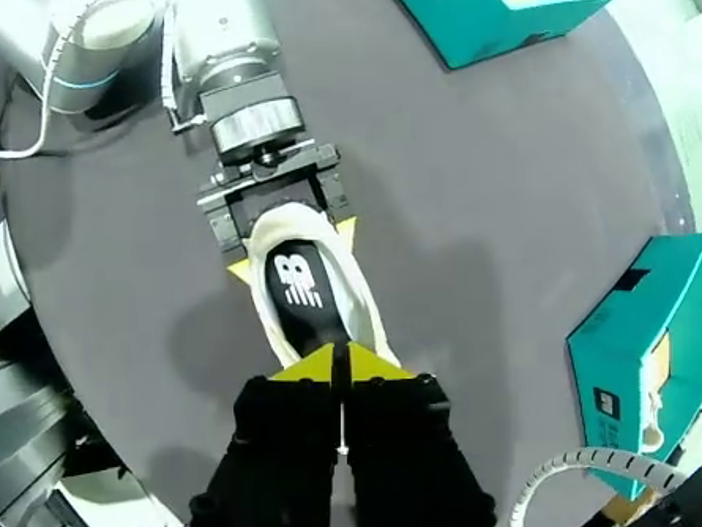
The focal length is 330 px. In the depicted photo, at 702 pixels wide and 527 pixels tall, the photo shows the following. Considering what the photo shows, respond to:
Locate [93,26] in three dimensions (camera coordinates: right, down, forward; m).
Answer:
(-0.182, -0.160, 0.136)

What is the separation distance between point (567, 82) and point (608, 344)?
1.275 feet

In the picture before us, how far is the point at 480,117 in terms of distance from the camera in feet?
1.19

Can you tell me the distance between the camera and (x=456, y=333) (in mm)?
371

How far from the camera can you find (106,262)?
0.993 ft

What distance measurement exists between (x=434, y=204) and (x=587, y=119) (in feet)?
1.06

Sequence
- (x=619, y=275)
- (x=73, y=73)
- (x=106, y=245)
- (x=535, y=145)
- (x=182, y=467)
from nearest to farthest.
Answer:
(x=73, y=73) < (x=106, y=245) < (x=182, y=467) < (x=535, y=145) < (x=619, y=275)

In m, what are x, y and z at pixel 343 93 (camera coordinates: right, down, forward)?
(-0.008, -0.186, 0.335)

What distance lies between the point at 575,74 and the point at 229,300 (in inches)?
23.55

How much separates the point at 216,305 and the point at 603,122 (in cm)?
62.5

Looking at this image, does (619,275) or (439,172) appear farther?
(619,275)

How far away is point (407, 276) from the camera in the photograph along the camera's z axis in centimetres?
35.8

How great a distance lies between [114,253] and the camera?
0.997 feet

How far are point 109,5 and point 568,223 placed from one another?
55.5cm

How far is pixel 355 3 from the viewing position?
0.33 metres

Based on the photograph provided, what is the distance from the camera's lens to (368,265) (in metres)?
0.35

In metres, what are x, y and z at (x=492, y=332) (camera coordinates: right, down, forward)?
(0.173, 0.087, 0.379)

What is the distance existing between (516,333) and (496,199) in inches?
6.78

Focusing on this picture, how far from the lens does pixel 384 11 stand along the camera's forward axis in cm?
33.5

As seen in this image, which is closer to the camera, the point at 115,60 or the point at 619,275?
the point at 115,60

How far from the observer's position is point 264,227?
237 millimetres

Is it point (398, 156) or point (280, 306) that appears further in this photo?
point (398, 156)

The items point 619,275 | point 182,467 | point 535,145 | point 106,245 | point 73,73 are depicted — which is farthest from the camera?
point 619,275
